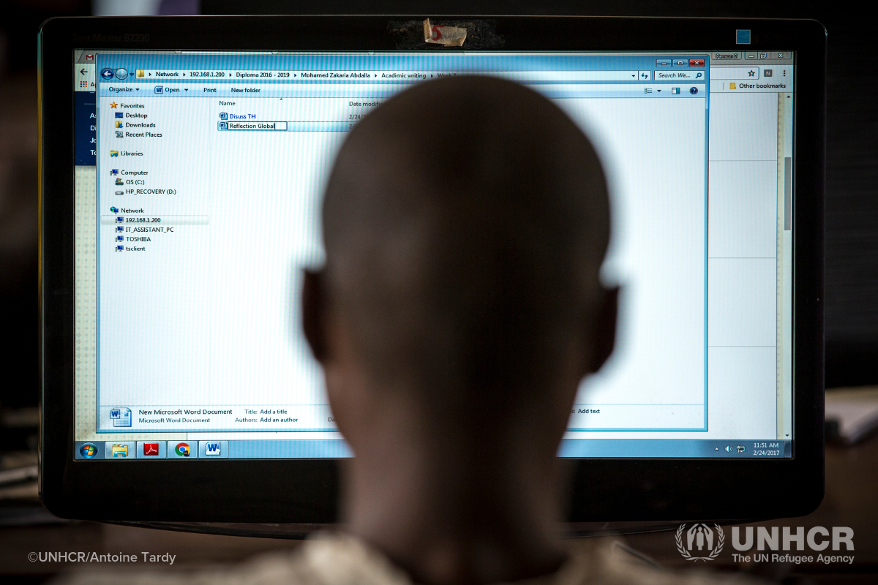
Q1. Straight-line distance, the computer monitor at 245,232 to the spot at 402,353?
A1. About 17.0 cm apart.

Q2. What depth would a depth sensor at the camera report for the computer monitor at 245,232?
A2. 46.0 cm, roughly.

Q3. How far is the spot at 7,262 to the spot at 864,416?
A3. Just about 69.9 cm.

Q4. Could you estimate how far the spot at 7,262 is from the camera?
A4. Roughly 60.0 cm from the viewpoint.

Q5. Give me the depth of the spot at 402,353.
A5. 34.1 cm.

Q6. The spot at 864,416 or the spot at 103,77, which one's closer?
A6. The spot at 103,77 sits closer.

